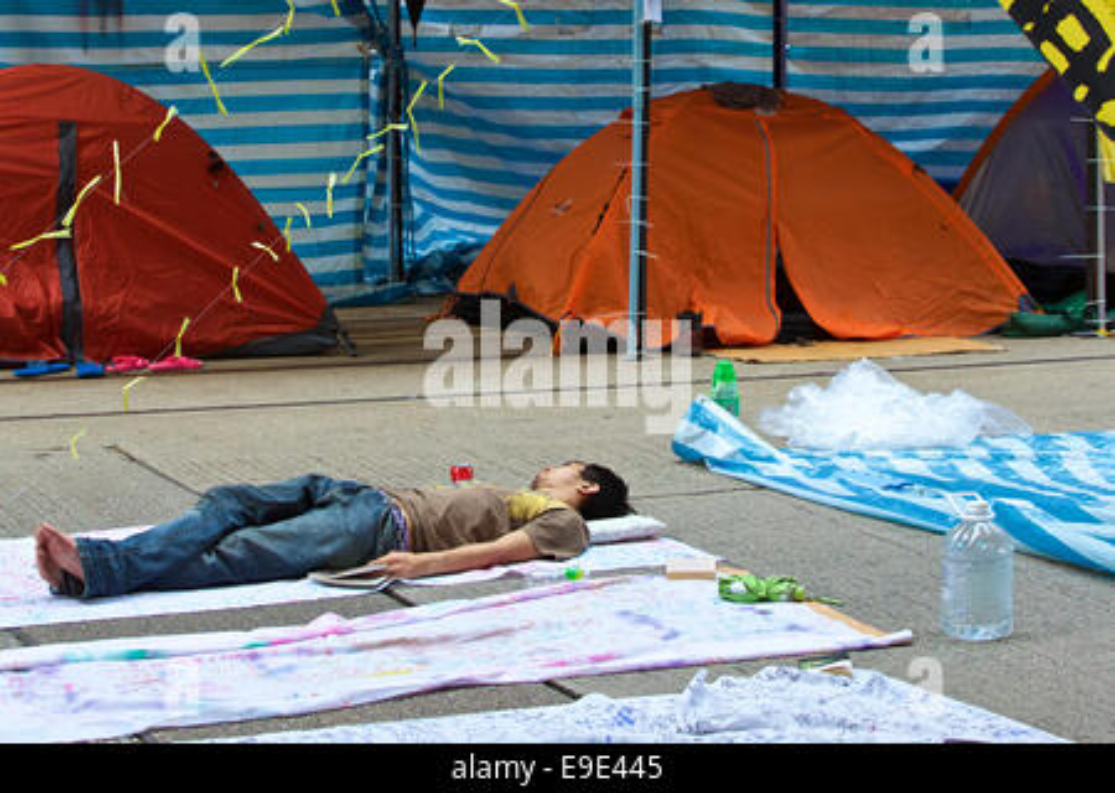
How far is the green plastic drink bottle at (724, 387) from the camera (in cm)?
657.4
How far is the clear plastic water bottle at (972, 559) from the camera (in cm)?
388.1
